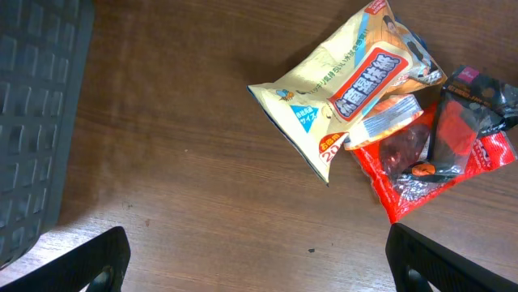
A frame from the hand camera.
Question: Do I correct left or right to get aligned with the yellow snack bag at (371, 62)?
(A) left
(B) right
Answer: B

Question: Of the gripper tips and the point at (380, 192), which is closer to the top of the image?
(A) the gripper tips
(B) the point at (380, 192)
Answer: B

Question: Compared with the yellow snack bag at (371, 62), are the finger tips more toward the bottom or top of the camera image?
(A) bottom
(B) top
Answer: A

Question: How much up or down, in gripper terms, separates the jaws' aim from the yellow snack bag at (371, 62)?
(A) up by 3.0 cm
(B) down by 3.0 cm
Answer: A

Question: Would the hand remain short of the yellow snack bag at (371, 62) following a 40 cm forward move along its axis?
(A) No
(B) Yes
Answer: A

